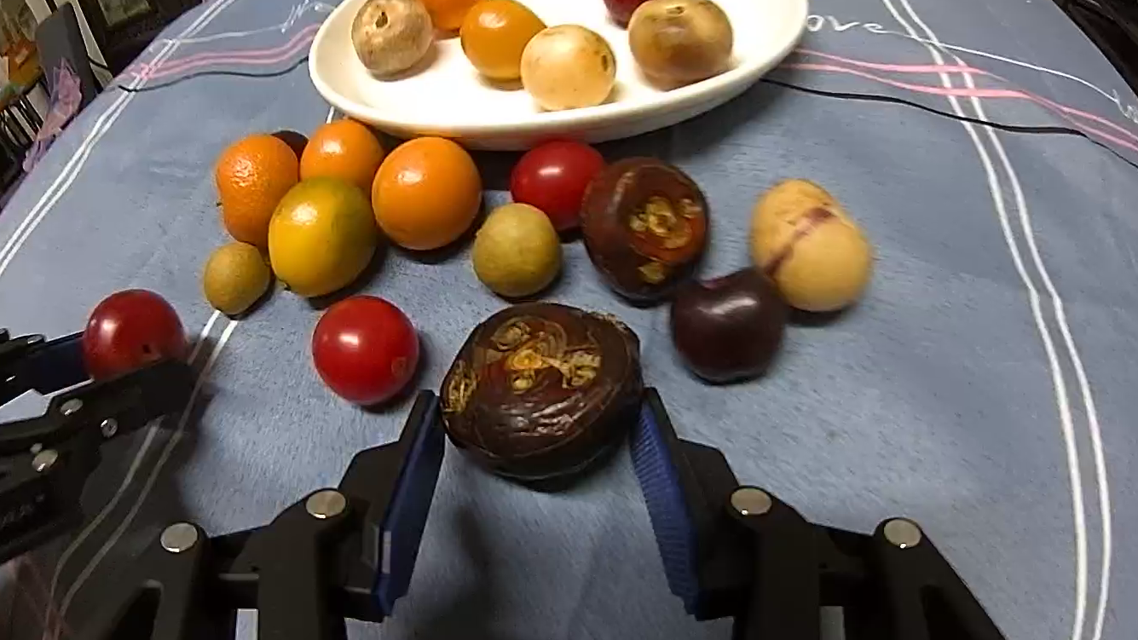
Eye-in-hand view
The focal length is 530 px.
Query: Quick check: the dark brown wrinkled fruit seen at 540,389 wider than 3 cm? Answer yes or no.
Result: Yes
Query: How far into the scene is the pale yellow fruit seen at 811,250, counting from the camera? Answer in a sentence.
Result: I'd say 12.3 cm.
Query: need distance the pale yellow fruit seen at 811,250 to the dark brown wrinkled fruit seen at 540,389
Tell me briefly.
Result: Around 7.8 cm, point to point.
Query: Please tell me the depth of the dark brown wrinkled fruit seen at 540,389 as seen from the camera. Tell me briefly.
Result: Roughly 10.5 cm from the viewpoint.
